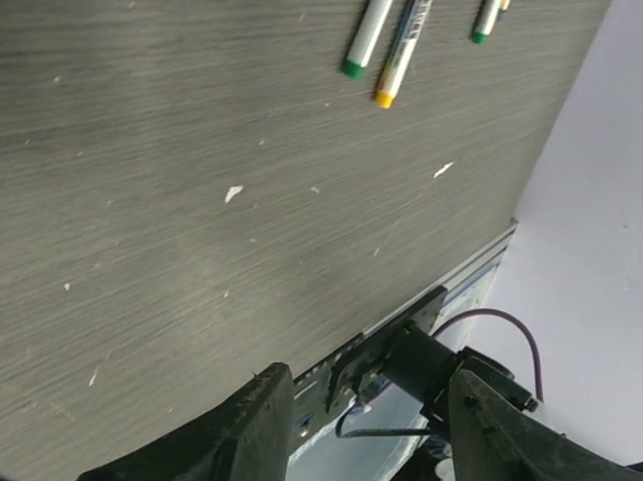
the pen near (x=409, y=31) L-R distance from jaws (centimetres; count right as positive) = 1.9
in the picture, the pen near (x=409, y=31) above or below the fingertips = above
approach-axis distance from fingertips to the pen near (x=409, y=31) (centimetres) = 20.8
